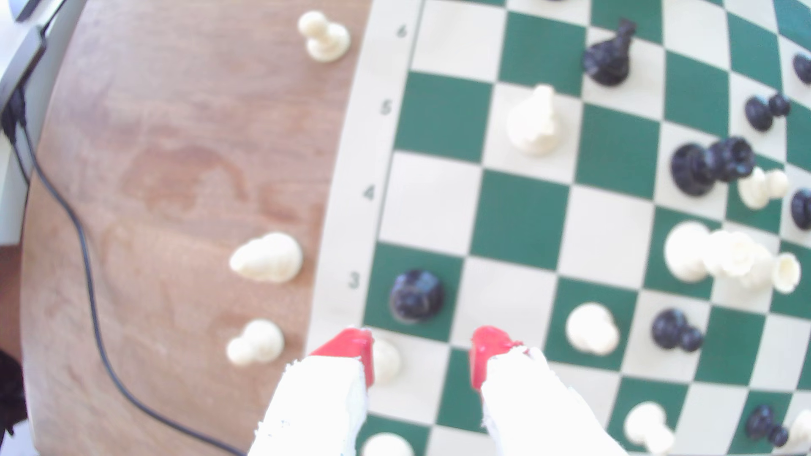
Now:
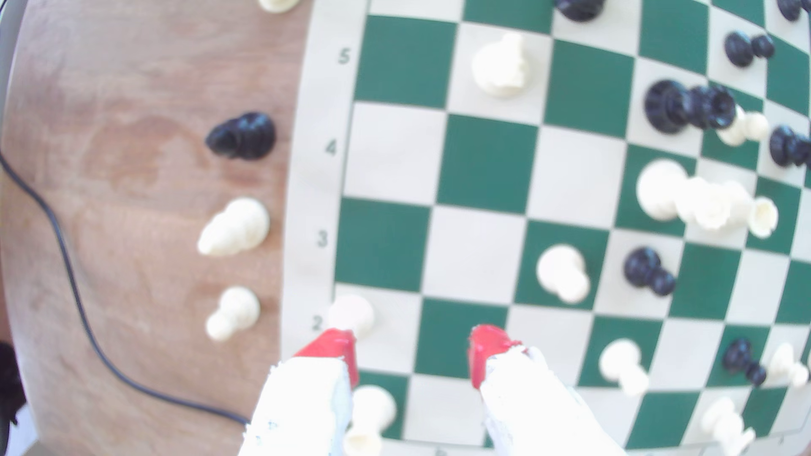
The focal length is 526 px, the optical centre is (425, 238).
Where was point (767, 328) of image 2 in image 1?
[789, 394]
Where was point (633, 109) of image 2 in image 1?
[660, 172]
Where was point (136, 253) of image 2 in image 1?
[163, 277]
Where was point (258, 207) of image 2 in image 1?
[293, 243]
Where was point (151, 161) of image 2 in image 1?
[191, 188]
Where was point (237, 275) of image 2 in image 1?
[264, 308]
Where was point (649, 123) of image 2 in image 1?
[675, 185]
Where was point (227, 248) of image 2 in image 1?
[258, 271]
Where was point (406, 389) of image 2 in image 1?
[427, 440]
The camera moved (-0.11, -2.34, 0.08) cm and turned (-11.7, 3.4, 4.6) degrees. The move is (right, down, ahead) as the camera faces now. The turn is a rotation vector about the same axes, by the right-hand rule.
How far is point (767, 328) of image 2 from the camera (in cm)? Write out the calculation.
Same point in image 1: (789, 394)
Lens distortion: too large to triangulate
Depth by eye ≈ 21.4 cm
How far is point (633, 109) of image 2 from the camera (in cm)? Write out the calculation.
Same point in image 1: (660, 172)
Lens distortion: too large to triangulate
Depth by eye ≈ 19.6 cm
